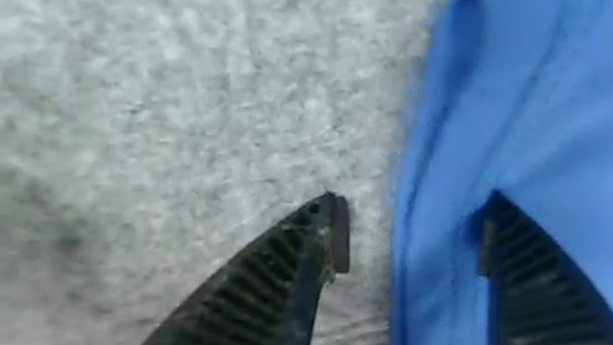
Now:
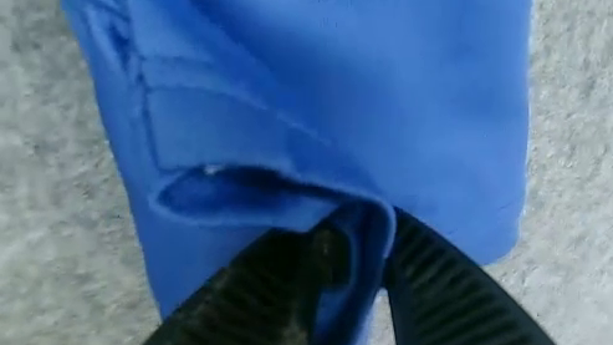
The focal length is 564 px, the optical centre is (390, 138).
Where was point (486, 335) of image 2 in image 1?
on the gripper
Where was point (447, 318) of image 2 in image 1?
on the gripper
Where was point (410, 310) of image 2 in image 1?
on the gripper
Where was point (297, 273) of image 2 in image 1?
on the gripper
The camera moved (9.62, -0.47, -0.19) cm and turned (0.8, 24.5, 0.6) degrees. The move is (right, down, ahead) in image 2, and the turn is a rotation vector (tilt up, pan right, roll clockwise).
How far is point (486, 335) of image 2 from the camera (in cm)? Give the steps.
Same point in image 1: it moves with the camera, so can't triangulate
Depth by eye ≈ 9.1 cm
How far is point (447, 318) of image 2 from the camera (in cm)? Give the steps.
Same point in image 1: it moves with the camera, so can't triangulate
Depth by eye ≈ 9.6 cm
